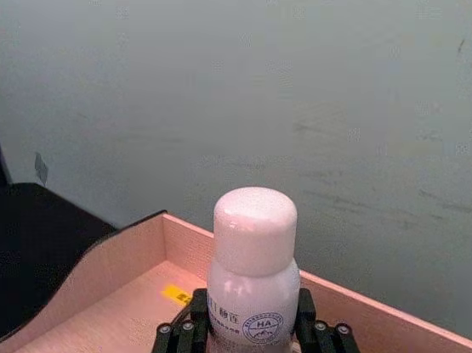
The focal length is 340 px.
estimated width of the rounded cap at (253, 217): 1.2 inches
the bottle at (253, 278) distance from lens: 5.0 inches
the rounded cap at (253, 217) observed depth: 4.7 inches
